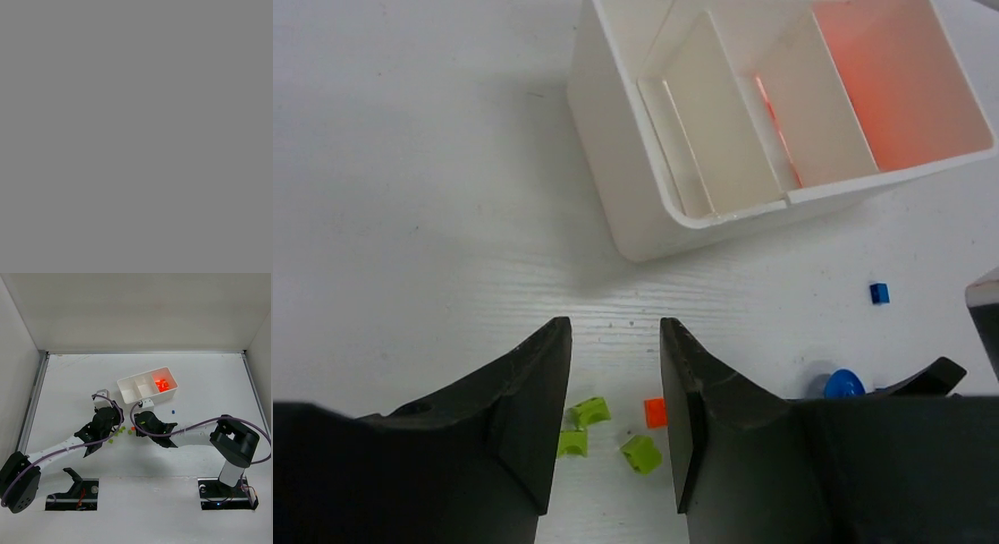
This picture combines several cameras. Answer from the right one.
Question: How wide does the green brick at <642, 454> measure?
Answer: 0.7 in

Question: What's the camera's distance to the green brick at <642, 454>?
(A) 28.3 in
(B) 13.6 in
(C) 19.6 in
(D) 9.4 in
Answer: (D) 9.4 in

